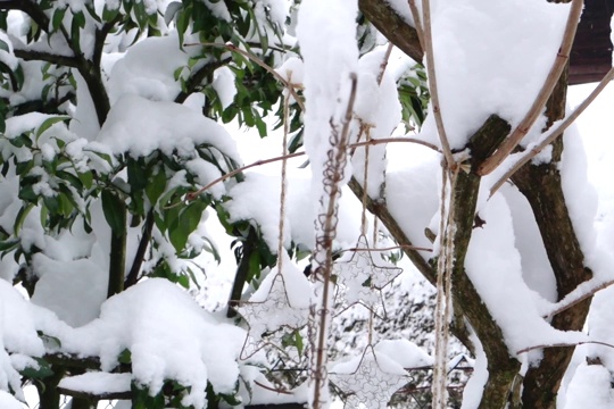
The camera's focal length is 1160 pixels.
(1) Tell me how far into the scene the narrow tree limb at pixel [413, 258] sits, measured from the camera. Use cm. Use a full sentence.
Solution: The narrow tree limb at pixel [413, 258] lies at roughly 233.5cm from the camera.
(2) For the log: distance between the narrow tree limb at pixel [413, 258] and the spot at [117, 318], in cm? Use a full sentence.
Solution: Measured in 3D, the distance from the narrow tree limb at pixel [413, 258] to the spot at [117, 318] is 104.2cm.
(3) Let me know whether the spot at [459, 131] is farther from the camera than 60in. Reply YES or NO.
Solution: YES.
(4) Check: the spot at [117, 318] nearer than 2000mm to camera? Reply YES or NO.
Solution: NO.
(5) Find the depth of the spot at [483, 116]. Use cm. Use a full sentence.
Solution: Seen from the camera, the spot at [483, 116] lies at a depth of 188.7cm.
